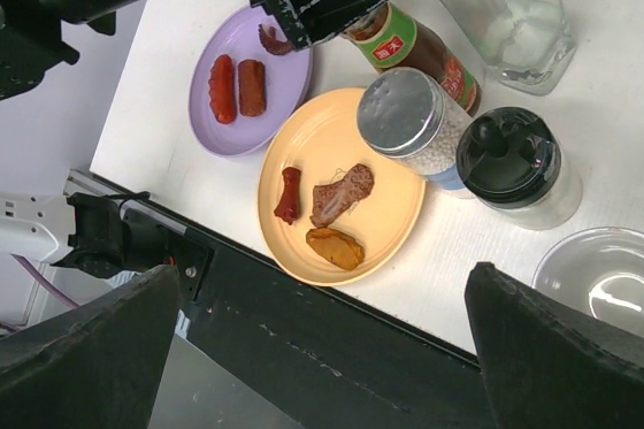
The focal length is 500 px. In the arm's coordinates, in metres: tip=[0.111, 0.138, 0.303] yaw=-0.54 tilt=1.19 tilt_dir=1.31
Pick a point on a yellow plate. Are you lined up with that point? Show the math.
Yellow plate: at (320, 146)
Going straight down, the gripper lands at: (544, 305)
Error right in the image ≈ -0.209 m
Error up in the image ≈ 0.174 m
Image right, in the arm's axes = (cos(yaw), sin(yaw)) = (cos(-0.54), sin(-0.54)) = (0.858, -0.514)
Image up, in the arm's axes = (-sin(yaw), cos(yaw)) = (0.514, 0.858)
Move = error right × image right + error up × image up = -0.209 × (0.858, -0.514) + 0.174 × (0.514, 0.858) = (-0.090, 0.257) m
Target = tip + move = (0.111, 0.138) + (-0.090, 0.257) = (0.021, 0.395) m
Distance to move = √((-0.090)² + 0.257²) = 0.272 m
Lined up (within 0.02 m)? 0.272 ≥ 0.02, so no
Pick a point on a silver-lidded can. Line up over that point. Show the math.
Silver-lidded can: at (412, 122)
Going straight down, the gripper lands at: (544, 305)
Error right in the image ≈ -0.036 m
Error up in the image ≈ 0.109 m
Image right, in the arm's axes = (cos(yaw), sin(yaw)) = (cos(-0.54), sin(-0.54)) = (0.858, -0.514)
Image up, in the arm's axes = (-sin(yaw), cos(yaw)) = (0.514, 0.858)
Move = error right × image right + error up × image up = -0.036 × (0.858, -0.514) + 0.109 × (0.514, 0.858) = (0.025, 0.112) m
Target = tip + move = (0.111, 0.138) + (0.025, 0.112) = (0.136, 0.250) m
Distance to move = √(0.025² + 0.112²) = 0.115 m
Lined up before the move (within 0.02 m)? 0.115 ≥ 0.02, so no
